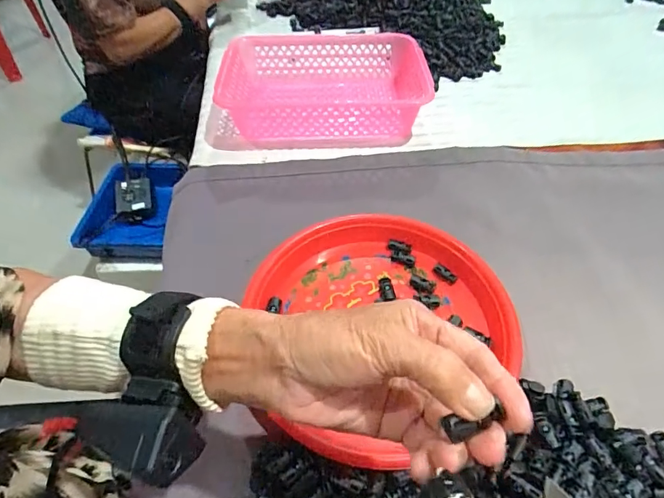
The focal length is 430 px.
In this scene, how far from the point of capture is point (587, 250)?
1.659 feet

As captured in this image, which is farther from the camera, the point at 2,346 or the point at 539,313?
the point at 539,313

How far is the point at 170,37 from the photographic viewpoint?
891 mm

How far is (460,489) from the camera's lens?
17.3 centimetres

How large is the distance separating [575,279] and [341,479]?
1.111ft

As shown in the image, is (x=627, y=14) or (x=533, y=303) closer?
(x=533, y=303)

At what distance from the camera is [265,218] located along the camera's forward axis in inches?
23.08

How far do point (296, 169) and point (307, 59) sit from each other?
262mm

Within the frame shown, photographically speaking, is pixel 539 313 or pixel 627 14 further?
pixel 627 14

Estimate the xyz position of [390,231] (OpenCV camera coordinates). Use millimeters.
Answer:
(68, -22, 501)

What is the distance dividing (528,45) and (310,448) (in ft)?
2.772

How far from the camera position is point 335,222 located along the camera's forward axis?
493mm

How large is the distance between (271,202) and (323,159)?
10.2cm

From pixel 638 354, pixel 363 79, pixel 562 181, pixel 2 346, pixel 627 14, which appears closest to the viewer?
pixel 2 346

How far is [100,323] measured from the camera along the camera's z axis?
0.267 metres

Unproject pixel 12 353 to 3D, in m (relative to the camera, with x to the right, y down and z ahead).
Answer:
(-0.195, 0.062, 0.274)

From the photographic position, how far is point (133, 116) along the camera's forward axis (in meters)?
1.000

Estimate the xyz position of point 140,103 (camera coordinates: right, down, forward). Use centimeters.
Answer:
(-43.8, -33.6, 96.7)

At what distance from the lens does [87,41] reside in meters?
0.869

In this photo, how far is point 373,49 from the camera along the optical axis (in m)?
0.722

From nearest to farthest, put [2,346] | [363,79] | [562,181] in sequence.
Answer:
1. [2,346]
2. [562,181]
3. [363,79]

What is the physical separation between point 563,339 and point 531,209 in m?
0.160

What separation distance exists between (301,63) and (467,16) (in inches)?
15.03
